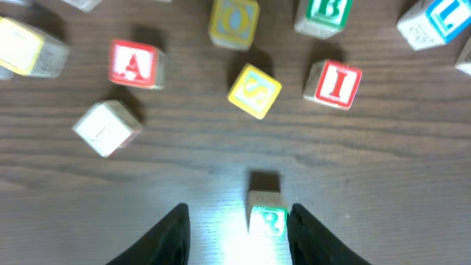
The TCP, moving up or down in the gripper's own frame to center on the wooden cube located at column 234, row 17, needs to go 0.071m up.
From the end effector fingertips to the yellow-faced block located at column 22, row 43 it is 0.185m.
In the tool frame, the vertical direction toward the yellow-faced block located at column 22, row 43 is up.
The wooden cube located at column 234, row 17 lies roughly 0.133m from the fingertips.
